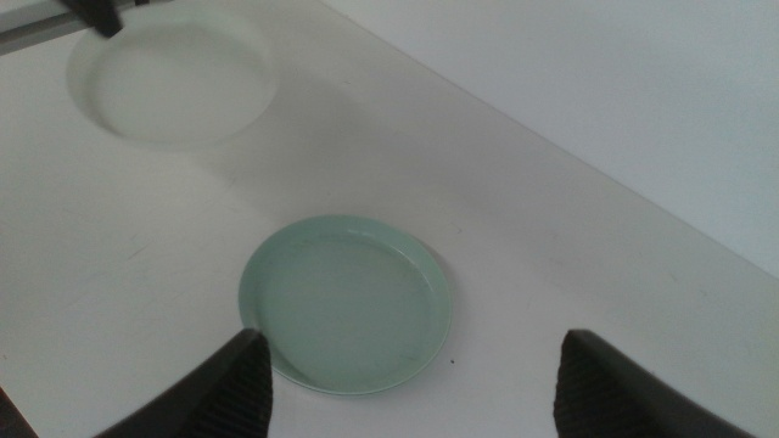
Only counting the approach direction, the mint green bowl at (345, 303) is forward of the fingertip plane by 343 millimetres.
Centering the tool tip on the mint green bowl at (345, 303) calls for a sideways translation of 49 millimetres to the left.
